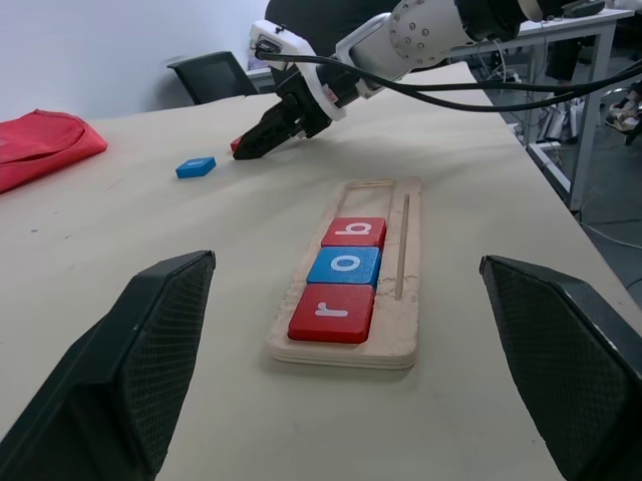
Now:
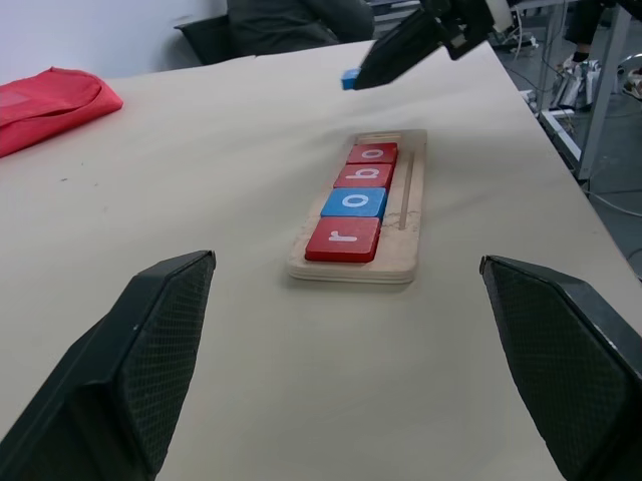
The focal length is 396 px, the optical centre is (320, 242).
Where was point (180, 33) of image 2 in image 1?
[172, 72]
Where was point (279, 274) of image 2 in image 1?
[259, 356]
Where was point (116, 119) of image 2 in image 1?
[98, 163]
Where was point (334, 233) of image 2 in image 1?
[322, 306]
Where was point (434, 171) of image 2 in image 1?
[432, 224]
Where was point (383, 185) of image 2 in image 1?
[376, 244]
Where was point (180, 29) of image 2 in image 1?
[172, 68]
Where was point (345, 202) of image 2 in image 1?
[334, 265]
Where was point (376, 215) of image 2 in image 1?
[369, 282]
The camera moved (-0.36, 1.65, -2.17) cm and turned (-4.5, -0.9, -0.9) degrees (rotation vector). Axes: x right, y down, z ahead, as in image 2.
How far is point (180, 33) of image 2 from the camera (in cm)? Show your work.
Match in image 1: (172, 72)
Lens distortion: small
Without the rotation = (172, 72) rotated by (4.5, 0.9, 0.9) degrees = (177, 33)
Shift in x = 177 - 180 = -3 px, too small to triangulate
Estimated depth ≈ 112.2 cm
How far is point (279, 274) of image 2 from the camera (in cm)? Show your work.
Match in image 1: (259, 356)
Lens distortion: small
Without the rotation = (259, 356) rotated by (4.5, 0.9, 0.9) degrees = (265, 322)
Shift in y = 322 - 274 = 48 px
Pixels from centre = 322 - 242 = 80 px
Depth = (focal length × move down - pixels from centre × move ahead) / shift = (396 × 1.65 - 80 × (-2.17)) / 48 = (653.4 - (-173.6)) / 48 = 827 / 48 = 17.2 cm
